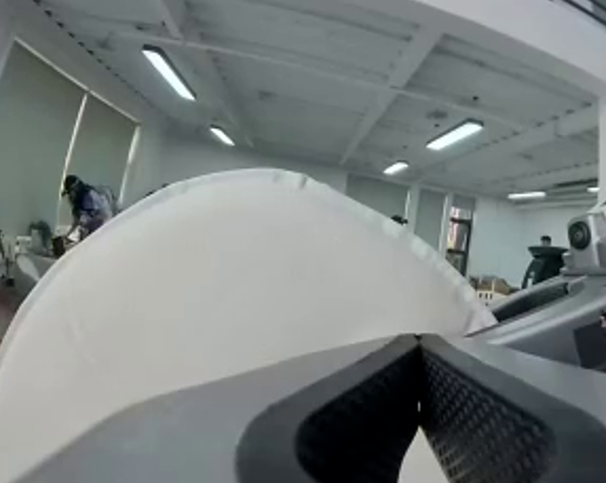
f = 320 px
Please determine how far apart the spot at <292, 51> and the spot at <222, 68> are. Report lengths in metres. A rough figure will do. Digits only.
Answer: 1.1
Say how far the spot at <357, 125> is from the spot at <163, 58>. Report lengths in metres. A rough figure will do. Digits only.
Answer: 2.4
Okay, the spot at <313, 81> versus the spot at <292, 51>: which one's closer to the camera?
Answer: spot at <292, 51>
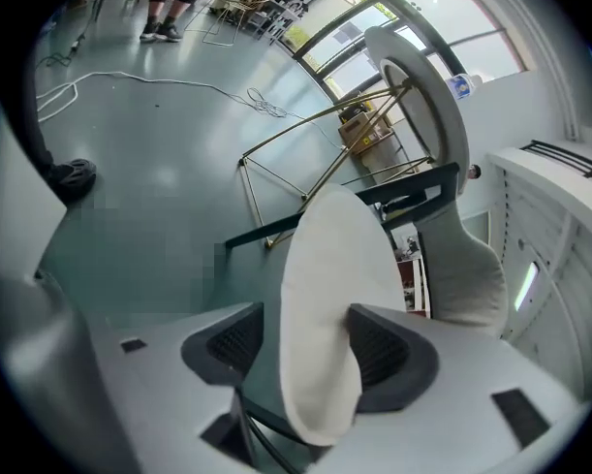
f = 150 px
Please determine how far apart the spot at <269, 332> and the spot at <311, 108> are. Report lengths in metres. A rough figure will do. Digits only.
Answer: 2.2
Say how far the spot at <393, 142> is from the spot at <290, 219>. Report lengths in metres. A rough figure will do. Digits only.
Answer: 2.8
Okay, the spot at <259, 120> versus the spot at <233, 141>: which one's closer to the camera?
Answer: spot at <233, 141>
